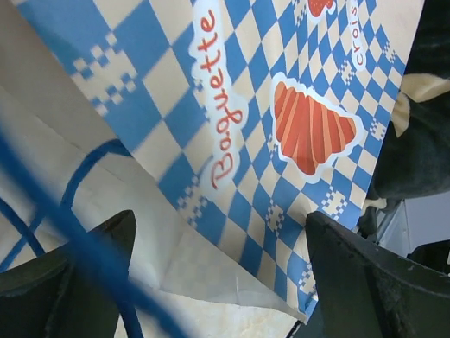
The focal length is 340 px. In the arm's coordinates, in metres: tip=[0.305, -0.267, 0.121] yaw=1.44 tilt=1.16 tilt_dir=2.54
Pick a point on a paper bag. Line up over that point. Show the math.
Paper bag: pixel (283, 73)
Going straight down, the gripper lands at: (220, 220)
Gap right in the image ~ 0.002 m
Gap up in the image ~ 0.059 m
Image right, in the arm's axes = (cos(yaw), sin(yaw)) = (cos(1.44), sin(1.44)) = (0.130, 0.991)
Image up, in the arm's axes = (-sin(yaw), cos(yaw)) = (-0.991, 0.130)
Move = gap right * image right + gap up * image up = 0.002 * (0.130, 0.991) + 0.059 * (-0.991, 0.130) = (-0.058, 0.010) m
New position = tip + move = (0.305, -0.267) + (-0.058, 0.010) = (0.247, -0.257) m
Distance to move = sqrt((-0.058)**2 + 0.010**2) = 0.059 m
Lined up already (within 0.02 m)? 0.059 >= 0.02, so no
